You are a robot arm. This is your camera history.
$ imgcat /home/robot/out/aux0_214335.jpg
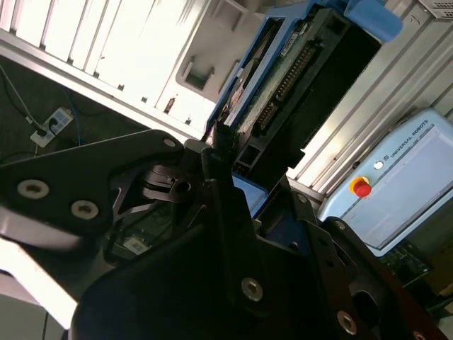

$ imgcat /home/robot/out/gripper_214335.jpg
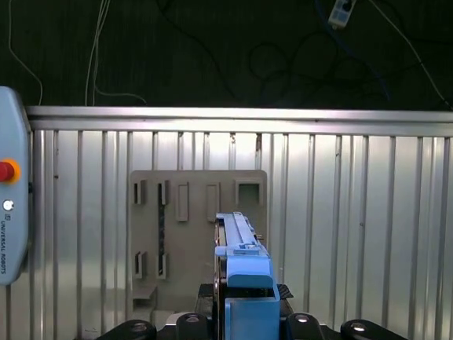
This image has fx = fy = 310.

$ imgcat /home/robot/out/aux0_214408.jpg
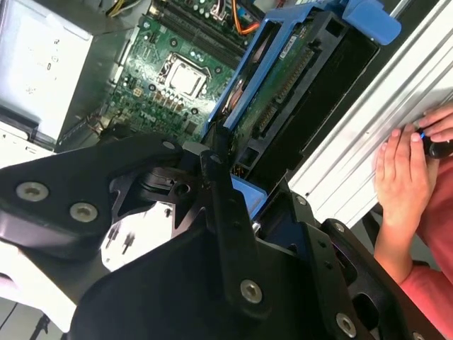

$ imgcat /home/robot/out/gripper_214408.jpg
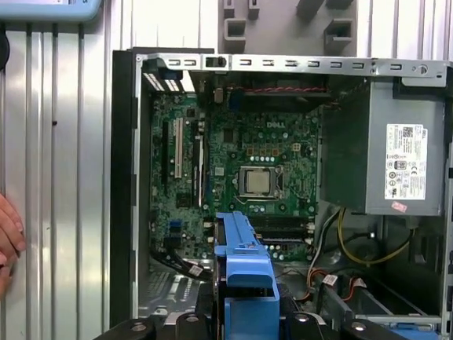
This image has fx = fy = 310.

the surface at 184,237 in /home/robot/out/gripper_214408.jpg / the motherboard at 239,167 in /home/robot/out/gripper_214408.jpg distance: 130 mm
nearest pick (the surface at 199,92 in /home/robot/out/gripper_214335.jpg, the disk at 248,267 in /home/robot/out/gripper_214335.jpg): the disk at 248,267 in /home/robot/out/gripper_214335.jpg
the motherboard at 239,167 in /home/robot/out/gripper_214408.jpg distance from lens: 462 mm
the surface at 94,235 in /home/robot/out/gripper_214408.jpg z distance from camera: 478 mm
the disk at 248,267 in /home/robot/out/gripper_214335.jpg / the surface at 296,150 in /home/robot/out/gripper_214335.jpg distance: 371 mm
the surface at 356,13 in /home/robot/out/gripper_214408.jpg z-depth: 476 mm
